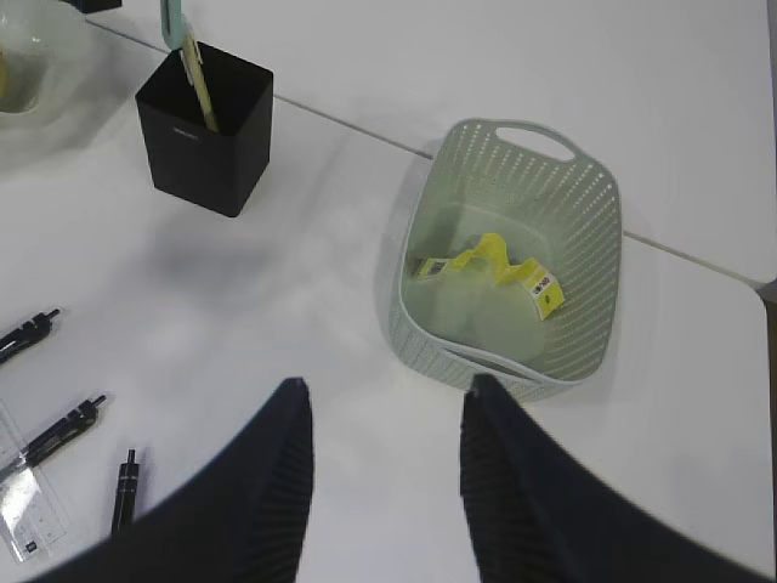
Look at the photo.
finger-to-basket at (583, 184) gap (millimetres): 419
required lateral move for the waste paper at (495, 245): right
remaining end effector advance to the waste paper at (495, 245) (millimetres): 356
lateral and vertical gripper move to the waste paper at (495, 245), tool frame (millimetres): right by 98, down by 114
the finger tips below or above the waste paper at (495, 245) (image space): below
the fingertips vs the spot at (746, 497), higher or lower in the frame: higher
